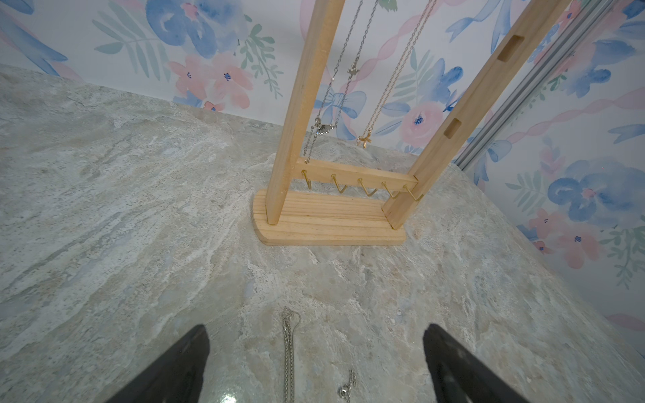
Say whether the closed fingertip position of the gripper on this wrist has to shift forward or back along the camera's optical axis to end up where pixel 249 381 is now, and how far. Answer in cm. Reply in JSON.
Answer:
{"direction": "forward", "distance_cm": 9.4}

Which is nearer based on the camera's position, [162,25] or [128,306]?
[128,306]

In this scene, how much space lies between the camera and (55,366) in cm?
15.8

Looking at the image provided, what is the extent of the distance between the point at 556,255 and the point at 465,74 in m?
0.466

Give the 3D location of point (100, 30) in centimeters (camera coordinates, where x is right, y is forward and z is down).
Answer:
(-34.1, 35.4, -25.7)

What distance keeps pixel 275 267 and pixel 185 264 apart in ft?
0.309

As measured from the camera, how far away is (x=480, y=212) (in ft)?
1.820

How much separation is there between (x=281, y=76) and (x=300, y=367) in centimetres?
46.9

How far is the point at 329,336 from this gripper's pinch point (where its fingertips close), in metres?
0.162

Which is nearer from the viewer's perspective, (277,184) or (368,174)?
(277,184)

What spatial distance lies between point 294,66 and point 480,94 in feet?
1.121

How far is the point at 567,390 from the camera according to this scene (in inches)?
11.53

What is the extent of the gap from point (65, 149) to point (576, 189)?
3.086ft

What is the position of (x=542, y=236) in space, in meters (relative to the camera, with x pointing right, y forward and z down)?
(0.566, 0.568, 0.075)

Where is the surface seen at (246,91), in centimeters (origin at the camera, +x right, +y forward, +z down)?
(-14.8, 46.7, -22.0)

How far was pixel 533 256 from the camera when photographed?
0.503 m

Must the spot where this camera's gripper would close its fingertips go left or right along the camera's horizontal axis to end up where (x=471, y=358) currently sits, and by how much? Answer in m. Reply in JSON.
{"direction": "right", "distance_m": 0.049}

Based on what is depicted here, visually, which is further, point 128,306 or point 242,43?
point 242,43

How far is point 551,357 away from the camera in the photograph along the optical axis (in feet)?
1.053

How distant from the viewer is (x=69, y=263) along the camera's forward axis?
20.2 cm

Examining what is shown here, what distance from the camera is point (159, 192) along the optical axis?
281mm

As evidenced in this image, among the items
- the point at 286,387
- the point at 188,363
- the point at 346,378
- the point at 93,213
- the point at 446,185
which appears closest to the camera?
the point at 188,363

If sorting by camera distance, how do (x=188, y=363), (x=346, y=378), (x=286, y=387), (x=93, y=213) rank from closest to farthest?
(x=188, y=363), (x=286, y=387), (x=346, y=378), (x=93, y=213)

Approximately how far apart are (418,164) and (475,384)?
0.308 m

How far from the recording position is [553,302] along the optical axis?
0.411 metres

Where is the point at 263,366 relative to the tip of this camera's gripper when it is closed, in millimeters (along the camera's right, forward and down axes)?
(-48, 104, 83)

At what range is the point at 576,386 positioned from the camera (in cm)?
30.3
